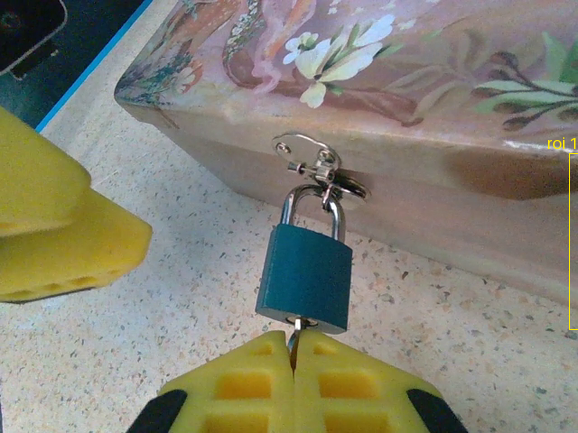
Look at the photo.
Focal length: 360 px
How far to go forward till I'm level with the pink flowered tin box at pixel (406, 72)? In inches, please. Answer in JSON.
{"answer_in": 0.7}

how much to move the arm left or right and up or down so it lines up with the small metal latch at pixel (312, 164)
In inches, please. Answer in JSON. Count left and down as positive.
{"left_in": -0.2, "down_in": -1.6}

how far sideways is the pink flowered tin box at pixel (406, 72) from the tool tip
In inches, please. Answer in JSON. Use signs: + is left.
{"left_in": -1.0}

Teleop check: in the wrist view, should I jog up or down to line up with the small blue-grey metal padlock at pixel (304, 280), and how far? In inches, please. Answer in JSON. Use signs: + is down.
{"down_in": -0.7}

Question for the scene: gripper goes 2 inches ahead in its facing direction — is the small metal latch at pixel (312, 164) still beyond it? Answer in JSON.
{"answer": false}

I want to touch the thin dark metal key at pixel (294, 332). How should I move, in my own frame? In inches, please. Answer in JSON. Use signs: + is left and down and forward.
{"left_in": 0.0, "down_in": -0.3, "forward_in": 0.0}

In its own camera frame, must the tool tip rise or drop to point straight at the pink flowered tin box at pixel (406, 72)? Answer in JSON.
{"answer": "up"}

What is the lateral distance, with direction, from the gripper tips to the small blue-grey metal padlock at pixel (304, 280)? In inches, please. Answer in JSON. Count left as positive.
{"left_in": -0.1}

